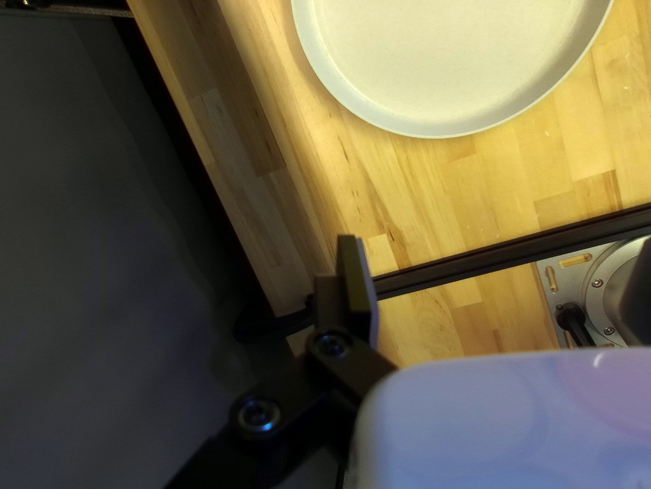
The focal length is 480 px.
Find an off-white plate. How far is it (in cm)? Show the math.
Pixel: (436, 67)
Opposite edges: (313, 69), (571, 69)
Size in the image = 571 - 313 = 258 px
Real size ~ 21.4 cm
Depth = focal length * real size / size in the image = 480 * 21.4 / 258 = 39.8 cm
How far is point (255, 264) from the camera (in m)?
0.54
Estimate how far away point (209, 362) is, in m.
0.59
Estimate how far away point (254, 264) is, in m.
0.54
